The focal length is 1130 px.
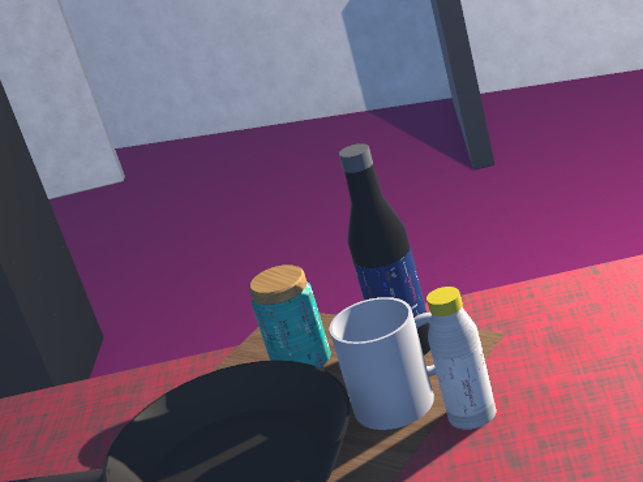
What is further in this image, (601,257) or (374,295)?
(601,257)

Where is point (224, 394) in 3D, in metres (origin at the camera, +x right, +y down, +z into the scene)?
(-0.099, 0.158, 1.166)

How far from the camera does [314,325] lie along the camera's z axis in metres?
1.184

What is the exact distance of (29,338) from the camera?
2366mm

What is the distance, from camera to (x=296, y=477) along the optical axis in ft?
3.423

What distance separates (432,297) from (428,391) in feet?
0.398

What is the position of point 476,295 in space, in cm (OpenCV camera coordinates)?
(17.3, 6.0, 126.0)

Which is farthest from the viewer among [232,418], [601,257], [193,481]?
[601,257]

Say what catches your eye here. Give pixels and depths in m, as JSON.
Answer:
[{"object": "mug", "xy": [384, 364], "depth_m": 1.047}, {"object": "bottle", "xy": [380, 239], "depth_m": 1.116}, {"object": "jar", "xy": [288, 317], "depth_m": 1.163}]

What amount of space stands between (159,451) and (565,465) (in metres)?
0.404

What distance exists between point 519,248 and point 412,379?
1.656 metres

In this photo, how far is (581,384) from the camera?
1063 mm

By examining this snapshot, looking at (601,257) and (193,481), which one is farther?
(601,257)

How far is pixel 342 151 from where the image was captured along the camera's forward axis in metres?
1.108

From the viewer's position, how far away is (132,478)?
1084mm

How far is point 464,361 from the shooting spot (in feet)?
3.331

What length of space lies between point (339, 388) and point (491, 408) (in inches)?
5.70

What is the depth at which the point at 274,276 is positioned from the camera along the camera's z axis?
118.4cm
